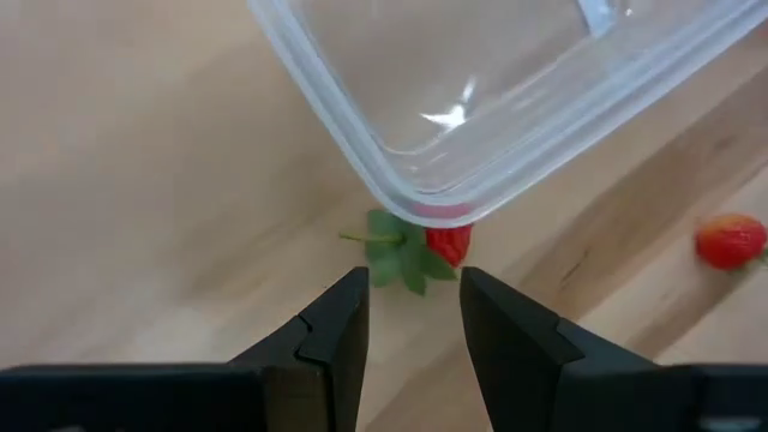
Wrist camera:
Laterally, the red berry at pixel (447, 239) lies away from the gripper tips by 14 millimetres to the right.
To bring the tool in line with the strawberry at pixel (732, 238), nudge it right.
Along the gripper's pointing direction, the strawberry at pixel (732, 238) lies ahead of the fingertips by 68 millimetres.
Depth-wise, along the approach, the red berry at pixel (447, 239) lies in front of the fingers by 48 millimetres.
